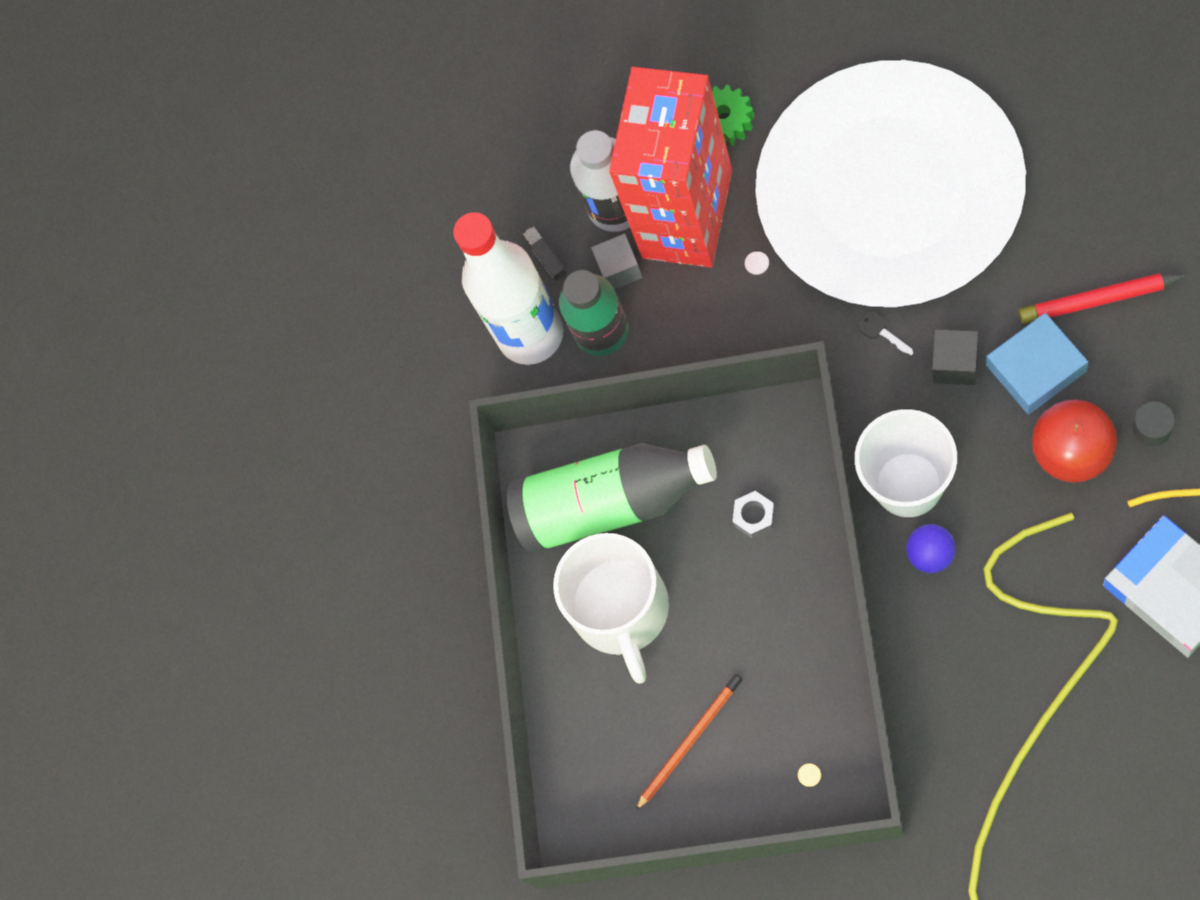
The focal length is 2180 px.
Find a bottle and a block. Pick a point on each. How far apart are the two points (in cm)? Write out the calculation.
Bottle: at (507, 293), depth ~ 177.2 cm
Block: at (955, 357), depth ~ 181.5 cm
Difference across the image ~ 37.4 cm
Depth difference = 181.5 - 177.2 = 4.3 cm
Straight-line distance = sqrt(difference across the image**2 + depth difference**2) = sqrt(37.4**2 + 4.3**2) = 37.6 cm
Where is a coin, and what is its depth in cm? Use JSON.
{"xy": [756, 263], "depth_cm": 190.5}
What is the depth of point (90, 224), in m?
2.027
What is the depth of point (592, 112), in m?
1.976
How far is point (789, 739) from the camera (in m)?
1.777
